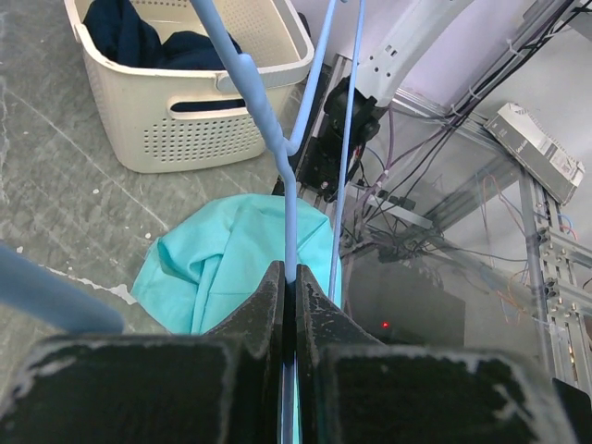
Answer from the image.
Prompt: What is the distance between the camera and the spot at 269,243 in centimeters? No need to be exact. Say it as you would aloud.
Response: Forty-eight centimetres.

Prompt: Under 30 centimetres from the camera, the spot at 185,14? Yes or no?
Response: No.

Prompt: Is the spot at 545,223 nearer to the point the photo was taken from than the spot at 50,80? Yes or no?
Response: No.

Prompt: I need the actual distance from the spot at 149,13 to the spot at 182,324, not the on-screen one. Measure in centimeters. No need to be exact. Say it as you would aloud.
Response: Fifty-seven centimetres.

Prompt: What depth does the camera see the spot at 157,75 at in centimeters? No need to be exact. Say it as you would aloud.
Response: Thirty-six centimetres.

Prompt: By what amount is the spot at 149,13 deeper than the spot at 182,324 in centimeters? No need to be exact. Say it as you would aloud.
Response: Twenty-five centimetres.

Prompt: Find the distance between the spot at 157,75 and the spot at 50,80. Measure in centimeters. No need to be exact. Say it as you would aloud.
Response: Thirty-one centimetres.

